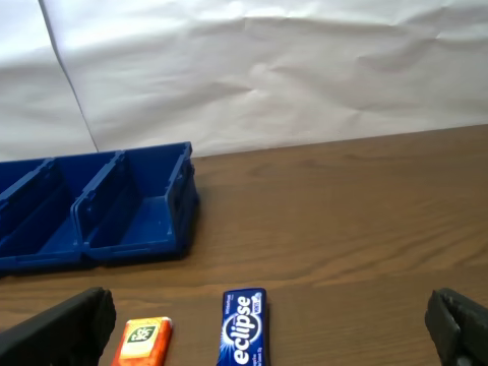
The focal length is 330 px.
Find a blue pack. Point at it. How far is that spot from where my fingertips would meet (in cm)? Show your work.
Where the fingertips would meet: pixel (276, 288), depth ≈ 9.9 cm
Blue pack: pixel (244, 324), depth ≈ 26.6 cm
Forward = object depth - fingertip depth = 26.6 - 9.9 = 16.7 cm
Right of the fingertips ≈ -2.5 cm
Down from the fingertips ≈ 8.0 cm
Total distance = sqrt(forward^2 + right^2 + down^2) = sqrt(16.7^2 + (-2.5)^2 + 8.0^2) = 18.7 cm
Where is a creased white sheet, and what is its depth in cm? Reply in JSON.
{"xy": [247, 74], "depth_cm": 55.1}
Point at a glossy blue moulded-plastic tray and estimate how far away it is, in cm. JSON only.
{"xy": [61, 209], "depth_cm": 46.0}
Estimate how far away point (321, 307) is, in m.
0.302
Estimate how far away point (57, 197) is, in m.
0.454
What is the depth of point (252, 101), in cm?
57.4
